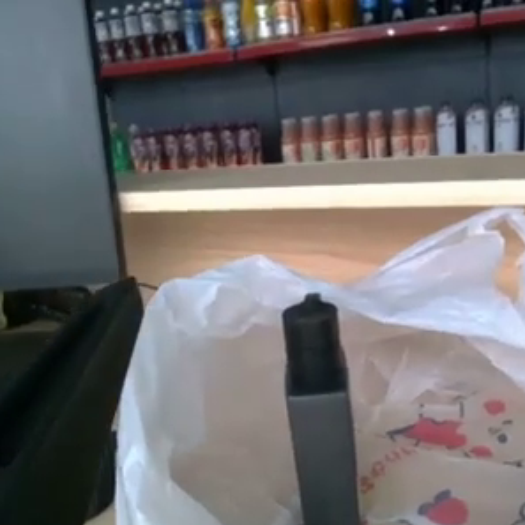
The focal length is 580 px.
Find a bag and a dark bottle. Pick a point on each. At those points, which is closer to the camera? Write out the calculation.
Bag: pixel (205, 462), depth: about 38.6 cm
Dark bottle: pixel (324, 425), depth: about 31.0 cm
Comparison: 31.0 < 38.6
Answer: dark bottle
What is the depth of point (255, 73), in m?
1.810
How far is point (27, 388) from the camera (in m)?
0.088
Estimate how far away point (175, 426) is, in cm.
33.7
